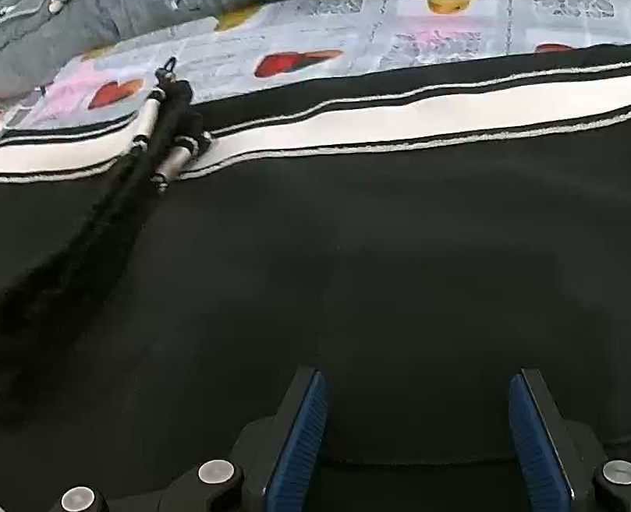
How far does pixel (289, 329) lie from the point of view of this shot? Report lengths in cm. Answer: Around 16.1 cm.
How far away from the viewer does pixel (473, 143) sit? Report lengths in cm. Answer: Around 20.7 cm.
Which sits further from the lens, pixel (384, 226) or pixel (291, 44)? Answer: Pixel (291, 44).
